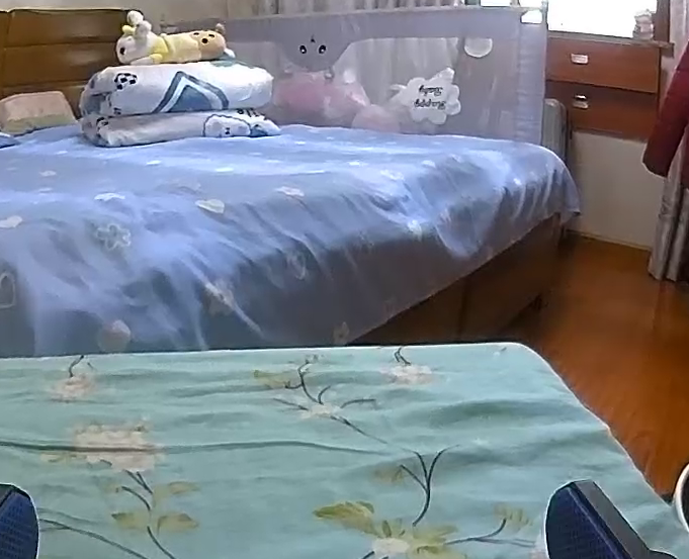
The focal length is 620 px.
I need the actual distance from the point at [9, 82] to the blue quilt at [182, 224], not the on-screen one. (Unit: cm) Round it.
About 198 cm.

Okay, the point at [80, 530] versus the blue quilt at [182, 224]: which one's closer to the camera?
The point at [80, 530].

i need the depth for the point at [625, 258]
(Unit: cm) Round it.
About 247 cm.

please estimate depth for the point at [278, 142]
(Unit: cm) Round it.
About 175 cm.

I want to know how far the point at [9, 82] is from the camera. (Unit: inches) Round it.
About 84 in.

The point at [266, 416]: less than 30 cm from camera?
No.

